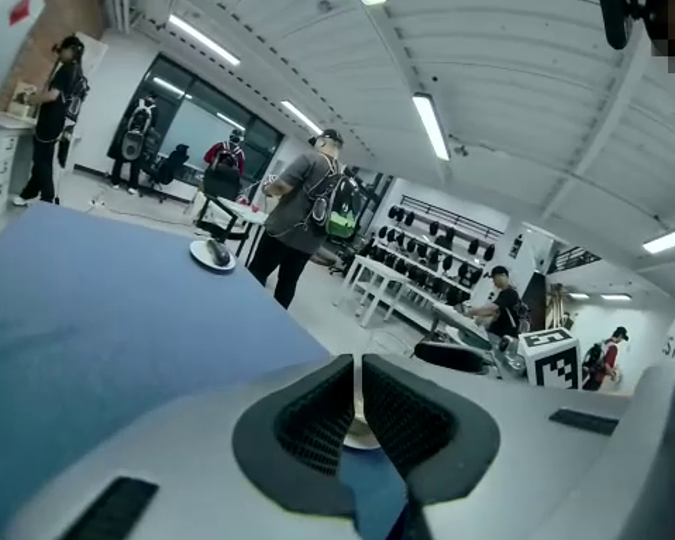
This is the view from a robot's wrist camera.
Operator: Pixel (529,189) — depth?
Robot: 2.39 meters
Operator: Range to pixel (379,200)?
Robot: 4.87 meters
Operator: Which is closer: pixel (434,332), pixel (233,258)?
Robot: Pixel (233,258)
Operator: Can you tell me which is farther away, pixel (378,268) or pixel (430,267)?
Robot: Pixel (430,267)
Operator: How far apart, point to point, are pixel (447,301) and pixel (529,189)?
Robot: 2.21 meters
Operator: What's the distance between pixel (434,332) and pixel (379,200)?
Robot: 3.52 meters
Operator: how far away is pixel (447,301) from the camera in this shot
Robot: 3.12 meters
